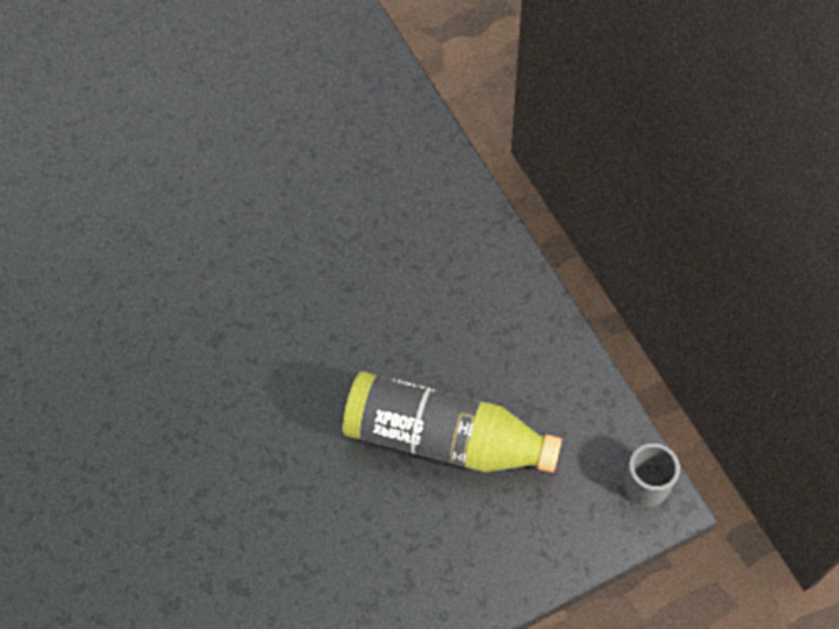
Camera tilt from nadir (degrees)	28
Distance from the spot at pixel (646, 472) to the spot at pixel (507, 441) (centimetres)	13.3
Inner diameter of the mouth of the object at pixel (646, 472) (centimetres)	3.6
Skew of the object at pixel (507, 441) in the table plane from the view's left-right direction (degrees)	16
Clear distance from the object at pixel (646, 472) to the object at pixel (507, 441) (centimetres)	6.1
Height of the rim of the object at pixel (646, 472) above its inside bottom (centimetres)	4.4
